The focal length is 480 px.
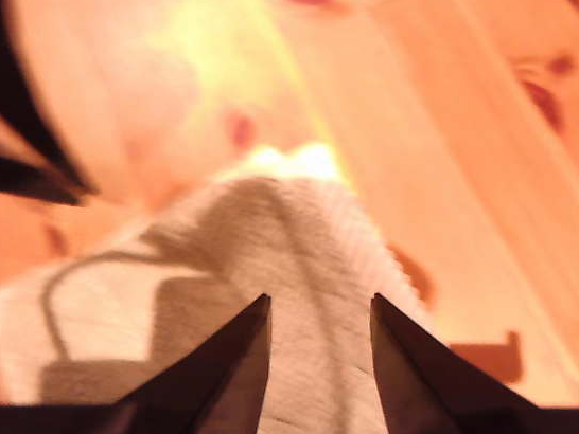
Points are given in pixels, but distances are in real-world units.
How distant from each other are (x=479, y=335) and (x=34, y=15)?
27.6 cm

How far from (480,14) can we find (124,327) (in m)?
0.23

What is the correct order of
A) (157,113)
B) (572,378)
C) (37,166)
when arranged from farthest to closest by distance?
(157,113) > (572,378) > (37,166)

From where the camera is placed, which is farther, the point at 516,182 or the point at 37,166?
the point at 516,182

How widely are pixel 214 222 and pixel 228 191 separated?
0.053 ft

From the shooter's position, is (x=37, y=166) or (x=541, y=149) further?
(x=541, y=149)

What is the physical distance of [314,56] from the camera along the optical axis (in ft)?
0.80

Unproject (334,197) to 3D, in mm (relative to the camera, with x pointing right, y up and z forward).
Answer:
(21, 9, 219)

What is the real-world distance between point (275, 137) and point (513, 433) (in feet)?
0.63

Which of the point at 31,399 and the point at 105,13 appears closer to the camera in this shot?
the point at 31,399

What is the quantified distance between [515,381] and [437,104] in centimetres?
13.0

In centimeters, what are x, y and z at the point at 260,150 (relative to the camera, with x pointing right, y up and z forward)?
(-1.4, 3.2, 23.2)

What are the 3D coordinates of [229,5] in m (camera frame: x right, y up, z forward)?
(-0.032, 0.112, 0.256)

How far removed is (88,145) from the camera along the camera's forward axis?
24.1 cm

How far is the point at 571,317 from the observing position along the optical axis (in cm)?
20.1

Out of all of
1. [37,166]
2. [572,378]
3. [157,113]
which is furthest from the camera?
[157,113]

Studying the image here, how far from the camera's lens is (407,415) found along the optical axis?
9.7cm

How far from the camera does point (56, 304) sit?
0.22m

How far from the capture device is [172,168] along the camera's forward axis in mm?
234

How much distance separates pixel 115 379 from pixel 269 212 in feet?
0.32

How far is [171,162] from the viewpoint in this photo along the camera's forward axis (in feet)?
0.77

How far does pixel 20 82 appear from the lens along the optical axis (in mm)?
134

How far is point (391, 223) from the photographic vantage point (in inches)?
8.57
